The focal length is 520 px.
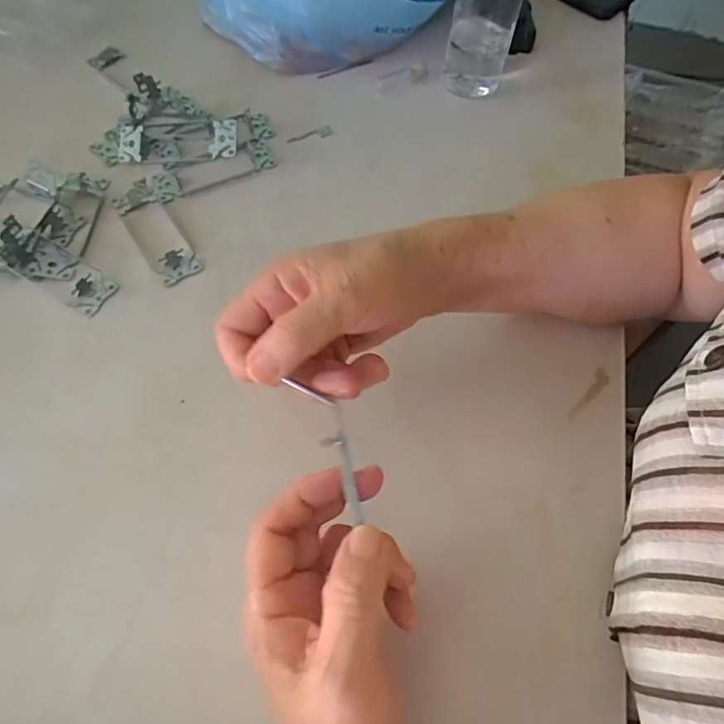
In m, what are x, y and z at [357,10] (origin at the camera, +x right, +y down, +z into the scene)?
(-0.004, -0.327, 0.482)

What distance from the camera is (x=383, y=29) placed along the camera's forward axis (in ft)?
1.647

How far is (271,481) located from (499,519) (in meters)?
0.147

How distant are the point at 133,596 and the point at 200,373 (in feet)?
0.474

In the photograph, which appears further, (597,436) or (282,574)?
(597,436)

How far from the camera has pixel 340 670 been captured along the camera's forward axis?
0.204m

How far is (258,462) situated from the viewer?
1.100ft

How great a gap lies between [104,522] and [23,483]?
0.203 ft

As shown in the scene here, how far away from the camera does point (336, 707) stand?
20.3cm

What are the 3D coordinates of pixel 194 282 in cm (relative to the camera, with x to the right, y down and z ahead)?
(-13.2, -6.2, 40.6)

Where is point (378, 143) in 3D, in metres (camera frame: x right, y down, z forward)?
(0.016, -0.202, 0.479)

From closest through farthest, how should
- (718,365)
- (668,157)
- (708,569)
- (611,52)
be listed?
(708,569) < (718,365) < (611,52) < (668,157)

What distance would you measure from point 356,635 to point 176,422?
0.199 m

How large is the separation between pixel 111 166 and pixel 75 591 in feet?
1.127

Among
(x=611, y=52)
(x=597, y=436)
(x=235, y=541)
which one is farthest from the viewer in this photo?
(x=611, y=52)

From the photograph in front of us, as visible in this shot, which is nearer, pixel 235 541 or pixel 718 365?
pixel 718 365

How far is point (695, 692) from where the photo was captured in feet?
0.649

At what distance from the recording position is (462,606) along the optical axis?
306mm

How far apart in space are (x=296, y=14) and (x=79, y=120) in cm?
22.2

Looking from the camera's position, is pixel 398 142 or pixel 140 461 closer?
pixel 140 461

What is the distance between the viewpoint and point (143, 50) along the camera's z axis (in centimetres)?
53.6

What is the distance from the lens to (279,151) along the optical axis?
0.470 m

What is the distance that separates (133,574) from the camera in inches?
12.38
